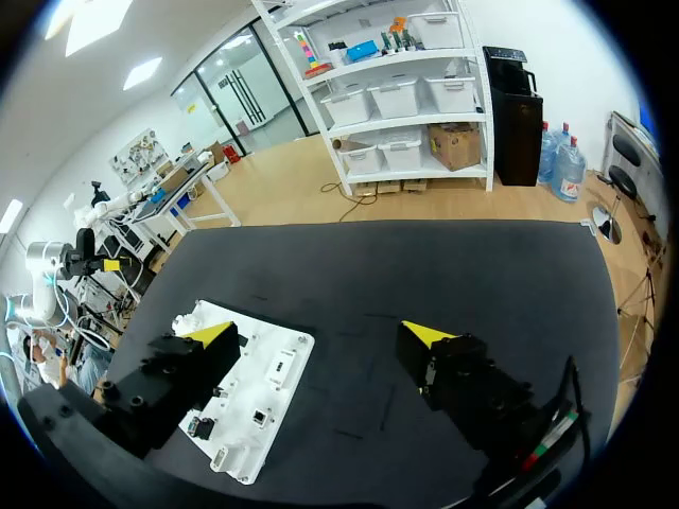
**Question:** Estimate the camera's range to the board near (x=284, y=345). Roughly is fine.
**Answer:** 29 cm.

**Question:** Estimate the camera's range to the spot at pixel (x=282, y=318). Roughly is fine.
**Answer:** 33 cm.

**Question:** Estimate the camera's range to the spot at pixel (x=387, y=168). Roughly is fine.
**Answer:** 150 cm.

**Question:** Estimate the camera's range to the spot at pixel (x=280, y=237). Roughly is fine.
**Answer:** 48 cm.

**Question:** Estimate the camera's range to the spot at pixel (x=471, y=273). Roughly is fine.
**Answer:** 26 cm.

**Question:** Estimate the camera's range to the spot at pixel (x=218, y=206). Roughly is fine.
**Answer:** 248 cm.

